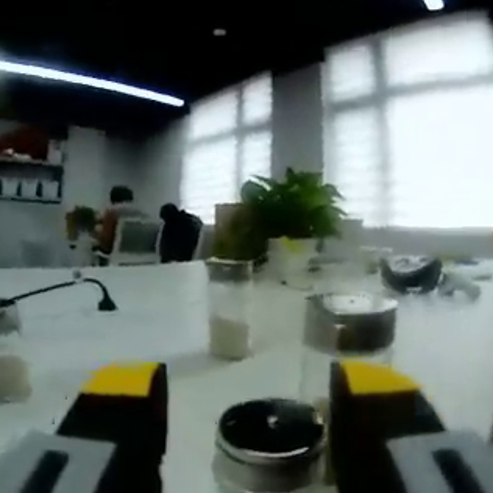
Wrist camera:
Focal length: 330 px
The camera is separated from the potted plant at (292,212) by 106.2 centimetres.
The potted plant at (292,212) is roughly 33.0 centimetres across.
